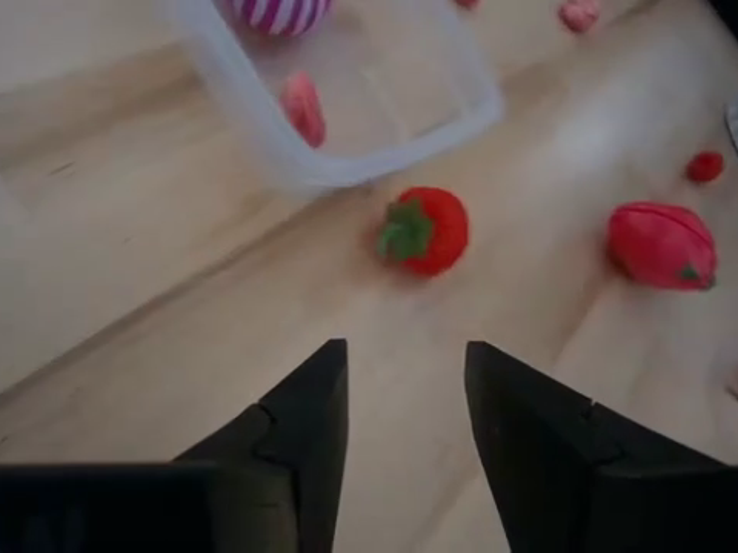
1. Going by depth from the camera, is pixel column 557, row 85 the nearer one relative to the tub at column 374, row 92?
No
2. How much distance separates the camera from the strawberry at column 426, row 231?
About 21.3 centimeters from the camera.
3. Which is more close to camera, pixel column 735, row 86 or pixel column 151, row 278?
pixel column 151, row 278
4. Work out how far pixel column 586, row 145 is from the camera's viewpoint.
Looks like 35.3 centimeters.
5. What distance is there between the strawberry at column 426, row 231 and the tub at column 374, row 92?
Looks like 10.0 centimeters.
